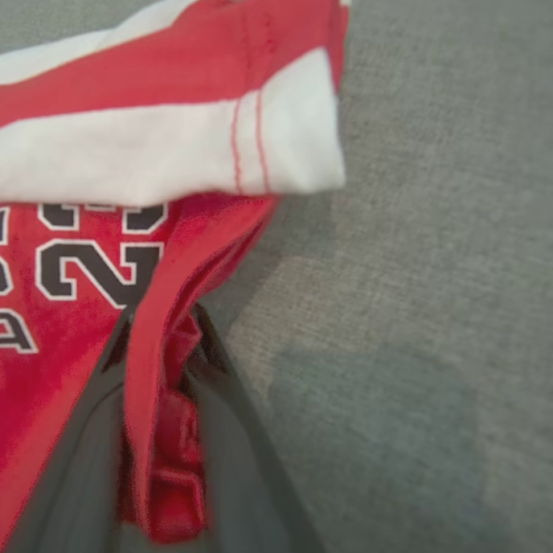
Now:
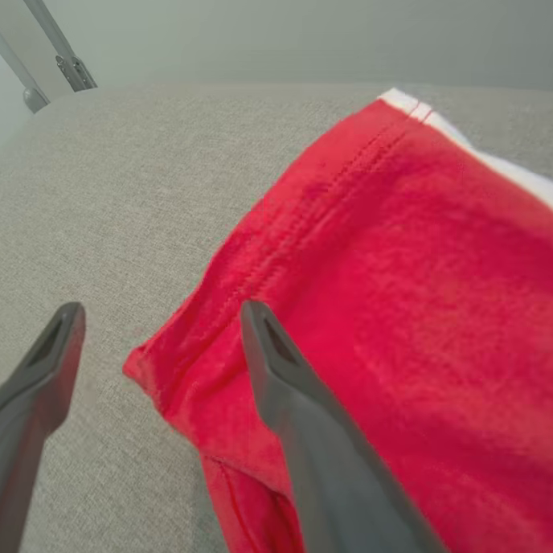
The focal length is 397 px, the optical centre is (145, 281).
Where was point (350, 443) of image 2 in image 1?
on the gripper
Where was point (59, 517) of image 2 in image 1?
out of view
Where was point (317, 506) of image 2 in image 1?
on the gripper
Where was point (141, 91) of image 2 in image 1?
out of view
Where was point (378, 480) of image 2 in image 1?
on the gripper
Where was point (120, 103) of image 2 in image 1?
out of view
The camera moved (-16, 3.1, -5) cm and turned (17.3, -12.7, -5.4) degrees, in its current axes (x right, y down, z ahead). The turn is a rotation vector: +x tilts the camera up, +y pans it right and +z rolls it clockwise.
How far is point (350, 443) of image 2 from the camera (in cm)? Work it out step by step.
Match in image 1: it moves with the camera, so can't triangulate
Estimated depth ≈ 6.7 cm
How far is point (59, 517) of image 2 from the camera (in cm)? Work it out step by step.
Match in image 1: out of view, so can't triangulate
Estimated depth ≈ 19.1 cm
